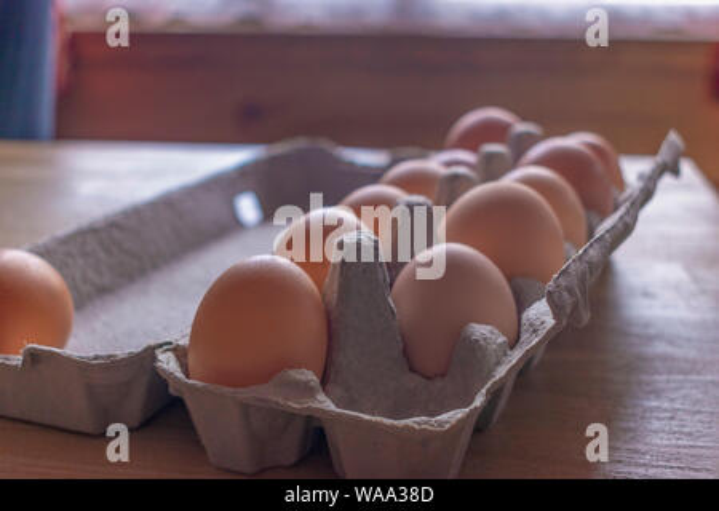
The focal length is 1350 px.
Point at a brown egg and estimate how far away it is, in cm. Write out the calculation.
Pixel: (258, 324)
Opposite edges: (187, 364), (318, 293)
Span in the image = sqrt((318 - 187)**2 + (364 - 293)**2) = 149 px
Real span ~ 4.7 cm
Depth = focal length * real span / span in the image = 1350 * 4.7 / 149 = 42.6 cm
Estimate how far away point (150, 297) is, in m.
0.605
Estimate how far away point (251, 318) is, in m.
0.422
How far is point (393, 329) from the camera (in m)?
0.444
